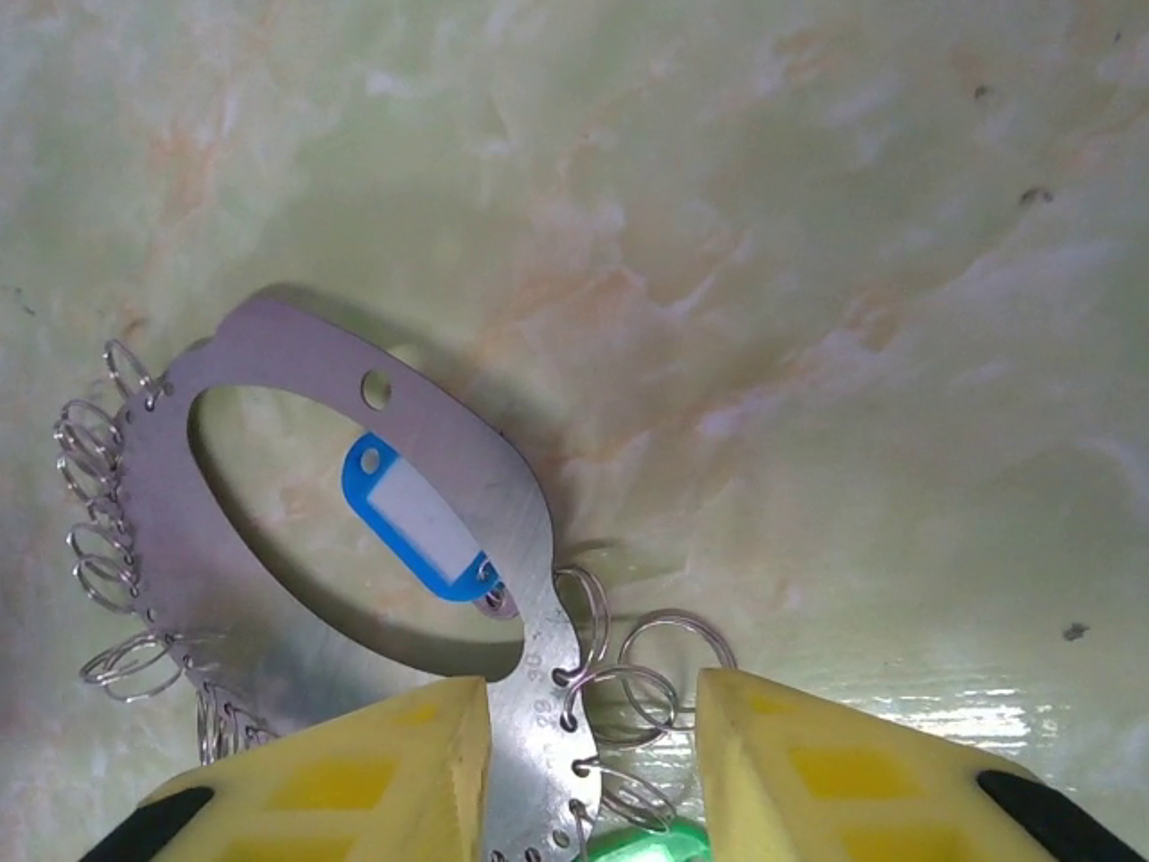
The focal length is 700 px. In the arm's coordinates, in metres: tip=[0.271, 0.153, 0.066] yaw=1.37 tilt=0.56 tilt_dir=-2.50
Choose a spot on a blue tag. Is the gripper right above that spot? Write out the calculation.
Blue tag: at (388, 492)
Spot straight below the gripper: (704, 593)
Gap right in the image ≈ -0.072 m
Gap up in the image ≈ 0.019 m
Image right, in the arm's axes = (cos(yaw), sin(yaw)) = (cos(1.37), sin(1.37)) = (0.199, 0.980)
Image up, in the arm's axes = (-sin(yaw), cos(yaw)) = (-0.980, 0.199)
Move = gap right × image right + gap up × image up = -0.072 × (0.199, 0.980) + 0.019 × (-0.980, 0.199) = (-0.033, -0.067) m
Target = tip + move = (0.271, 0.153) + (-0.033, -0.067) = (0.238, 0.086) m
Length of the move = √((-0.033)² + (-0.067)²) = 0.075 m
Lined up (within 0.02 m)? 0.075 ≥ 0.02, so no
